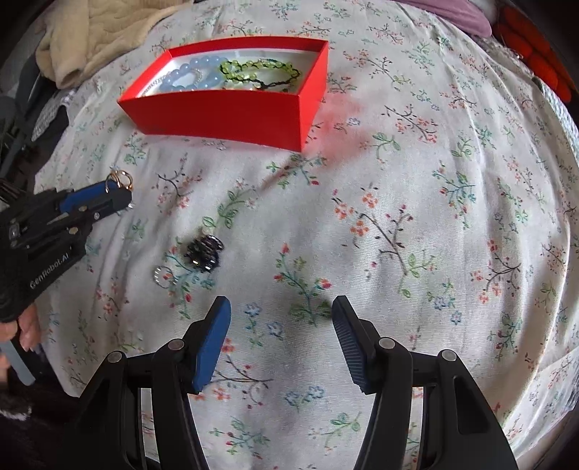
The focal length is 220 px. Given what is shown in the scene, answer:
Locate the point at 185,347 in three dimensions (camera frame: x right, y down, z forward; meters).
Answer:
(-0.037, 0.039, 0.072)

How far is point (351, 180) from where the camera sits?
5.58 inches

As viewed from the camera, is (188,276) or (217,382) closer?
(217,382)

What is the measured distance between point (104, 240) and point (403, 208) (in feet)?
0.842

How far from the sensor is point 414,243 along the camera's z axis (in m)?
0.131

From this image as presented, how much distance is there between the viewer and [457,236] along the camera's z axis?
12.8 centimetres

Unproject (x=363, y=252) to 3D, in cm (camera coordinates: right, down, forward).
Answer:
(5.0, 0.5, 13.3)

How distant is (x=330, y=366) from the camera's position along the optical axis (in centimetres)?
11.7

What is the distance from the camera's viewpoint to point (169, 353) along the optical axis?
68 mm

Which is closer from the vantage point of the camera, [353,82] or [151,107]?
[151,107]

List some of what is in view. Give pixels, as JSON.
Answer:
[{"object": "small silver ring", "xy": [163, 275]}, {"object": "beige blanket", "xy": [94, 32]}]

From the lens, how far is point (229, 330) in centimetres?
13.3

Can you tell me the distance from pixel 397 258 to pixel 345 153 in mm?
84

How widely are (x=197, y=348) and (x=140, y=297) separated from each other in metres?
0.103

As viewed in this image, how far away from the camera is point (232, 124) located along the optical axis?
149mm

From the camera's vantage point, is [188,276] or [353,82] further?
[353,82]

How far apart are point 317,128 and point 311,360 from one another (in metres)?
0.176

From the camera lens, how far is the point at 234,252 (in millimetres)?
147
